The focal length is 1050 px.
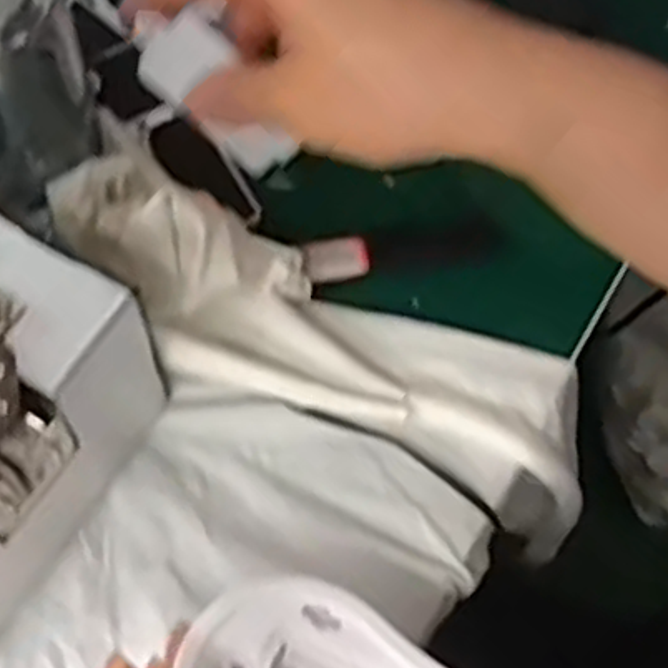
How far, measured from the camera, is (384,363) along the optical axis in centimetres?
37.9

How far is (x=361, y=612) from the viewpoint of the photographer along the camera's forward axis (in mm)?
291

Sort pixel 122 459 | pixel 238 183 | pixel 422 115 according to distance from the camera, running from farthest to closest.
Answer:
pixel 238 183, pixel 122 459, pixel 422 115

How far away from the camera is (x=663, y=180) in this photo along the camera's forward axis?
0.33 m

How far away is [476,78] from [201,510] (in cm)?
16.4

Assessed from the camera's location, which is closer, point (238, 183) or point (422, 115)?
point (422, 115)

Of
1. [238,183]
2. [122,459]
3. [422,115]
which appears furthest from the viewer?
[238,183]

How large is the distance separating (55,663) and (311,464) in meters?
0.11

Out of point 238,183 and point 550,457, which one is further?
point 238,183

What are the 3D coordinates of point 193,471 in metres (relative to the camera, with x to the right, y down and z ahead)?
(-0.049, 0.048, 0.364)

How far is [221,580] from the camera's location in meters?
0.34

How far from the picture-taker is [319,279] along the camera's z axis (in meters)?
0.39

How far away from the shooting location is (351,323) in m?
0.39

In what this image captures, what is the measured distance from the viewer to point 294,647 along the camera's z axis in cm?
29.1

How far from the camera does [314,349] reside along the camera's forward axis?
0.37 meters

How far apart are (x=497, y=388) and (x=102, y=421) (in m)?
0.14

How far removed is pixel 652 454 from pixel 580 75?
0.76 meters

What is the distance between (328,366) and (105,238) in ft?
0.29

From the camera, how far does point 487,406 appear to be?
369 mm

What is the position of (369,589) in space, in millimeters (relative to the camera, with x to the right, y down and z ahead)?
(12, 85, 343)

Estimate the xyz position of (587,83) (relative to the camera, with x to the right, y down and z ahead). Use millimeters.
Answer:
(74, -73, 315)

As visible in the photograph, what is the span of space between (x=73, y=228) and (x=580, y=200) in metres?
0.17

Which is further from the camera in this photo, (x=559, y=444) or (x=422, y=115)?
(x=559, y=444)
